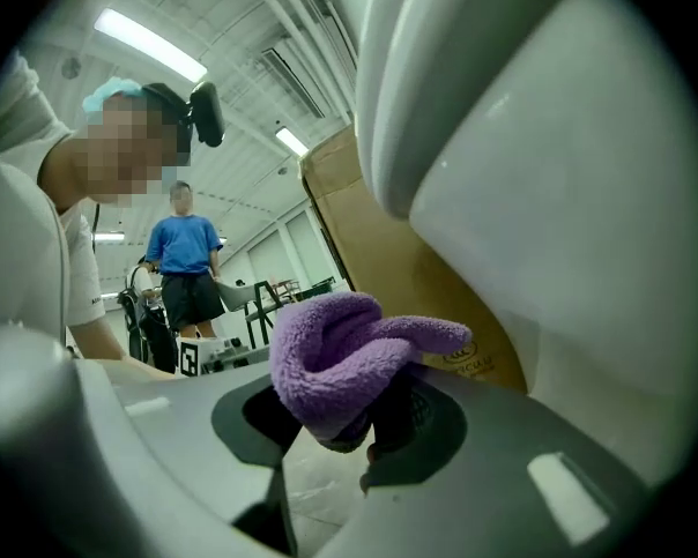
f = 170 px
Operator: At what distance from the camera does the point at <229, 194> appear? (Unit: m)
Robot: 2.89 m
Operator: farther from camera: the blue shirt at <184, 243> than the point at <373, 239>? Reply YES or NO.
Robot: YES
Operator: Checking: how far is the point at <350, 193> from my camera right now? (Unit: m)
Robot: 0.30 m
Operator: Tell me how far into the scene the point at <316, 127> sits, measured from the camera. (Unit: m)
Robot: 2.31 m
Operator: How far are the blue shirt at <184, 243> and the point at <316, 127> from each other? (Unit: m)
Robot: 2.74 m
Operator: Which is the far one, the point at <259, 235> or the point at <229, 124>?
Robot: the point at <259, 235>
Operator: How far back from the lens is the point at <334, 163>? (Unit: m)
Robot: 0.30 m
